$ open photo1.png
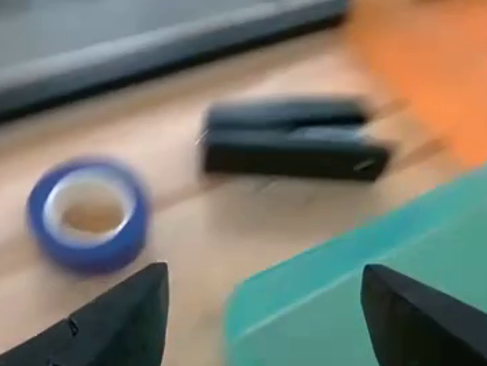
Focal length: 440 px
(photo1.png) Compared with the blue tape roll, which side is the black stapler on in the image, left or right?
right
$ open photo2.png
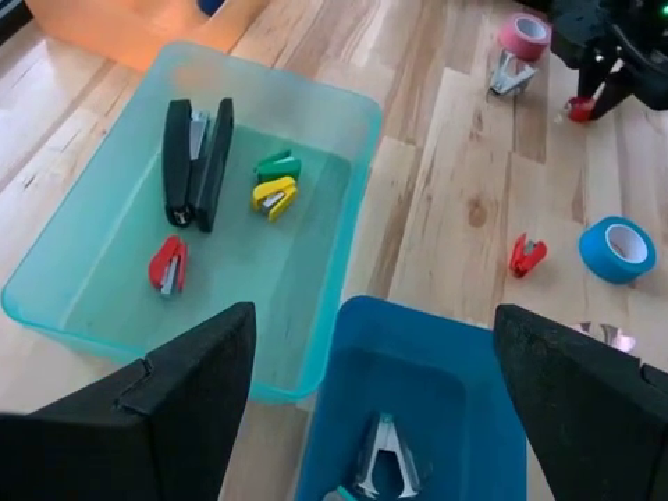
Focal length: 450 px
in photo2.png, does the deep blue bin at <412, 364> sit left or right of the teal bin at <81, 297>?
right
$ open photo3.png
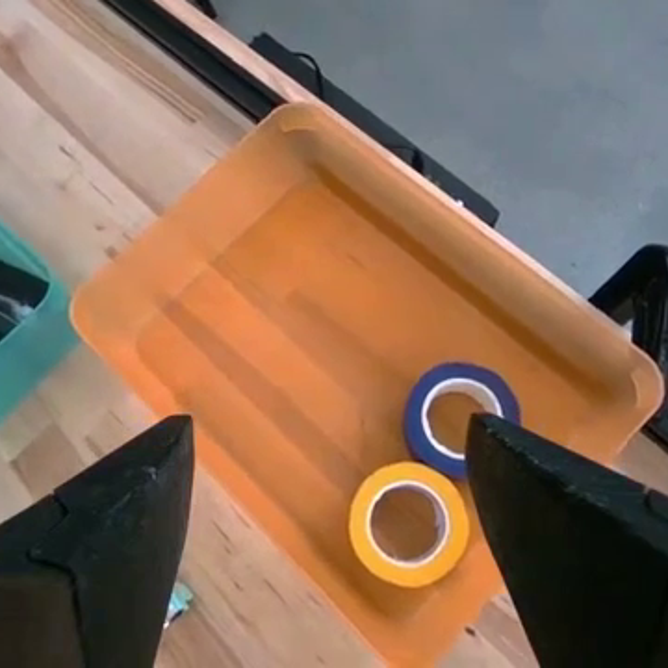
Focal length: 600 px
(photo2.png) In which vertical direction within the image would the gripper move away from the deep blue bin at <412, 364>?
up
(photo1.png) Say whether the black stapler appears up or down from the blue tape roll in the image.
up
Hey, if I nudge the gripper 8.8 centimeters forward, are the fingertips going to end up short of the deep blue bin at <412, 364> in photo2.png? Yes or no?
yes
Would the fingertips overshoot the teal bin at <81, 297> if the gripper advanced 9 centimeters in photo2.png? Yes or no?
no
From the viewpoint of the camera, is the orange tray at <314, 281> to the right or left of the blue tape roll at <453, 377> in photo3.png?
left
